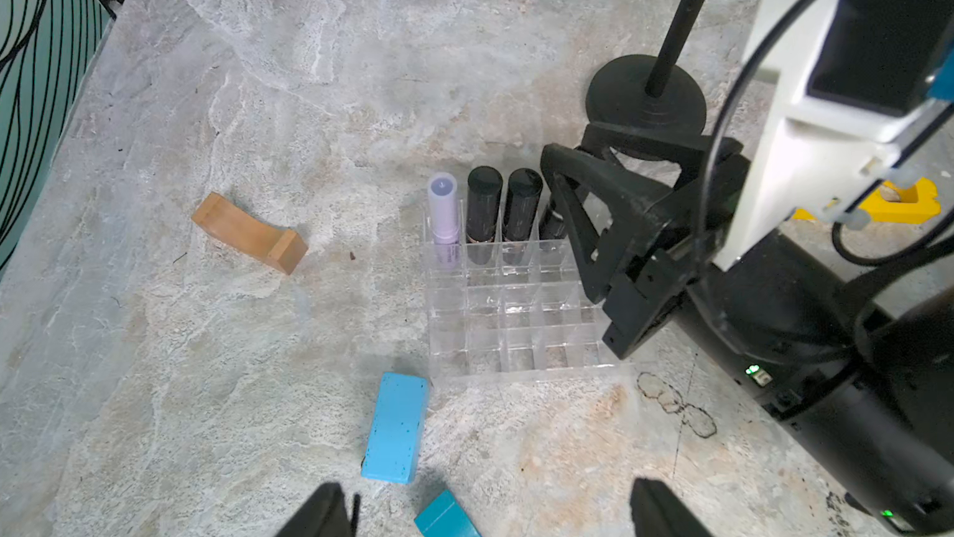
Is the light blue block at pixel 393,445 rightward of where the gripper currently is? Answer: no
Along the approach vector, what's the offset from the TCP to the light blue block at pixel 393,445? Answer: Estimated 11.2 centimetres.
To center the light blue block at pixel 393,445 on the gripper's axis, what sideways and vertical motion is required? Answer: The gripper should go 5.7 centimetres to the left and 11.2 centimetres down.
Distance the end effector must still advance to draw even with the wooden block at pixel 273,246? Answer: 22.2 centimetres.
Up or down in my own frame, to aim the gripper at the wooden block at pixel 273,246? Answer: In the tool frame, the vertical direction toward the wooden block at pixel 273,246 is down.
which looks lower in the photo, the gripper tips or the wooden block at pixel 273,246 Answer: The gripper tips are lower in the photo.
